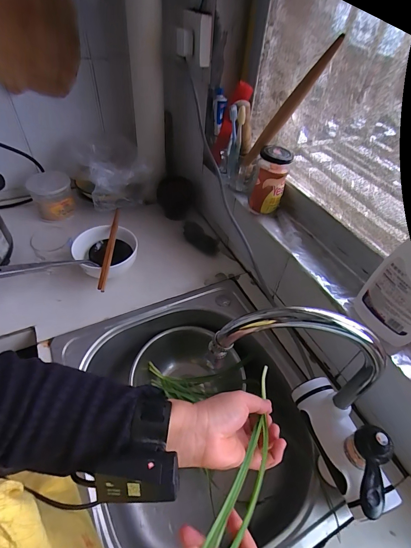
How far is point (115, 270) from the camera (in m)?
0.650
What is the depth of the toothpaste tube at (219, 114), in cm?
70.1
